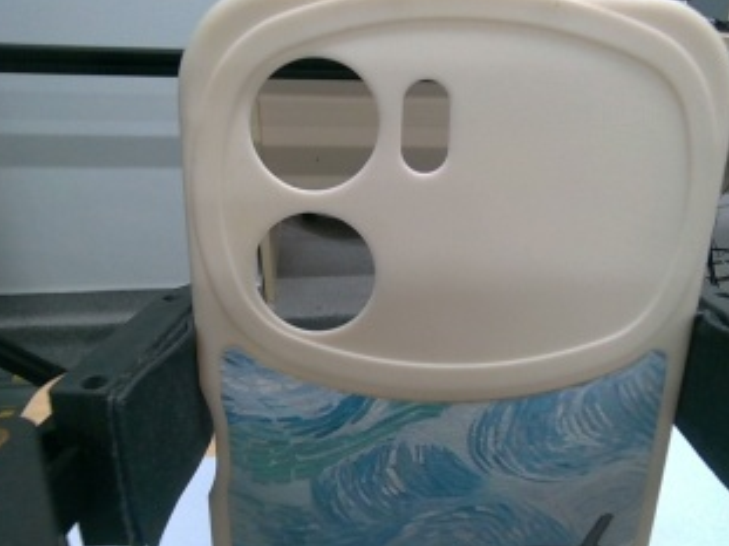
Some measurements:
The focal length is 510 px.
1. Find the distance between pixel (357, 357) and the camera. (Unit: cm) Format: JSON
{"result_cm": 7.4}
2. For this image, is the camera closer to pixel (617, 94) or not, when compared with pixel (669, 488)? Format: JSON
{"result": true}
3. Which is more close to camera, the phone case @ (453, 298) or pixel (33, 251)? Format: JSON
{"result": "phone case @ (453, 298)"}
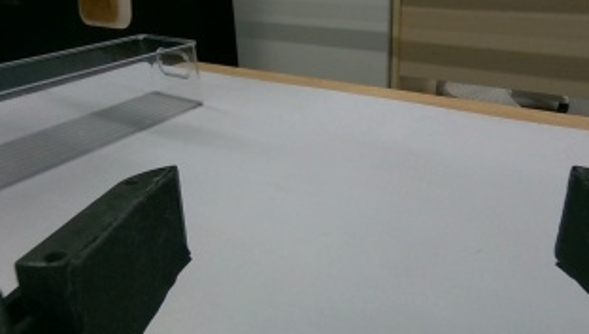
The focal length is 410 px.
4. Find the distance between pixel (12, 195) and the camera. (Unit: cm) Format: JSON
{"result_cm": 33.8}
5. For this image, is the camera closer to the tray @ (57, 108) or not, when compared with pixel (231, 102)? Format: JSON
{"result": true}
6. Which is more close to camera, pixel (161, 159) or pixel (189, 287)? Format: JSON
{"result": "pixel (189, 287)"}
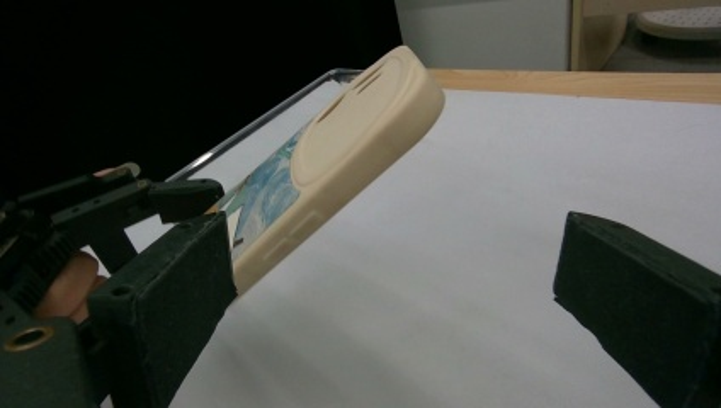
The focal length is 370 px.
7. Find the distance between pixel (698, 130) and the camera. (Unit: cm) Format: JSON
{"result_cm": 29.5}
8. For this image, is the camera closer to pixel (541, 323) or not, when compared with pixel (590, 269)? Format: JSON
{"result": false}
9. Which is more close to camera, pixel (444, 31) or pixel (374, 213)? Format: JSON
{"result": "pixel (374, 213)"}
